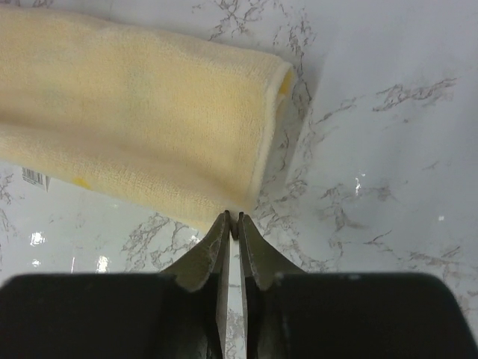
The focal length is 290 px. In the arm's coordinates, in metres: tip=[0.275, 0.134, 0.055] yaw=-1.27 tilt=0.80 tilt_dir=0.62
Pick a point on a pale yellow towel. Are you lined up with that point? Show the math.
Pale yellow towel: pixel (154, 119)
Spot straight below the gripper: (233, 220)
Offset right in the picture ≈ -0.064 m
Offset up in the picture ≈ 0.056 m
Picture right, in the arm's axes = (cos(yaw), sin(yaw)) = (cos(-1.27), sin(-1.27)) = (0.296, -0.955)
Picture up, in the arm's axes = (-sin(yaw), cos(yaw)) = (0.955, 0.296)
Move = offset right × picture right + offset up × picture up = -0.064 × (0.296, -0.955) + 0.056 × (0.955, 0.296) = (0.035, 0.078) m
Goal = tip + move = (0.275, 0.134) + (0.035, 0.078) = (0.310, 0.212) m
Length of the move = √(0.035² + 0.078²) = 0.085 m
Lined up (within 0.02 m)? 0.085 ≥ 0.02, so no
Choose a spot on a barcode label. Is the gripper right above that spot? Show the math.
Barcode label: pixel (39, 182)
Spot straight below the gripper: (233, 220)
Offset right in the picture ≈ -0.192 m
Offset up in the picture ≈ 0.008 m
Picture right, in the arm's axes = (cos(yaw), sin(yaw)) = (cos(-1.27), sin(-1.27)) = (0.296, -0.955)
Picture up, in the arm's axes = (-sin(yaw), cos(yaw)) = (0.955, 0.296)
Move = offset right × picture right + offset up × picture up = -0.192 × (0.296, -0.955) + 0.008 × (0.955, 0.296) = (-0.049, 0.186) m
Goal = tip + move = (0.275, 0.134) + (-0.049, 0.186) = (0.226, 0.320) m
Length of the move = √((-0.049)² + 0.186²) = 0.192 m
Lined up (within 0.02 m)? 0.192 ≥ 0.02, so no
